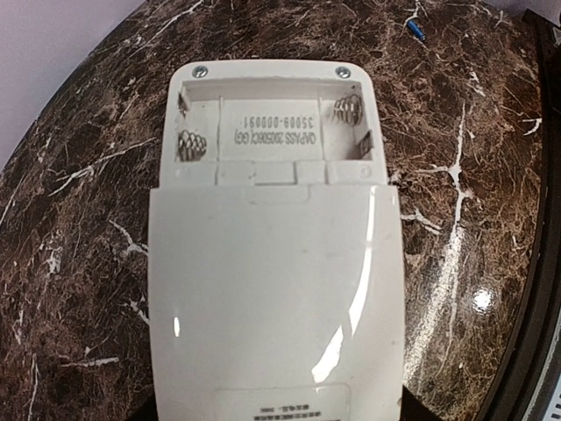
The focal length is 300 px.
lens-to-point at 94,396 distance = 23 cm.
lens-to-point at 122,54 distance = 40 cm.
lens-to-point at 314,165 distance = 6 cm.
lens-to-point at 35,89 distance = 38 cm.
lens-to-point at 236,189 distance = 6 cm.
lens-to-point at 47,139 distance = 36 cm.
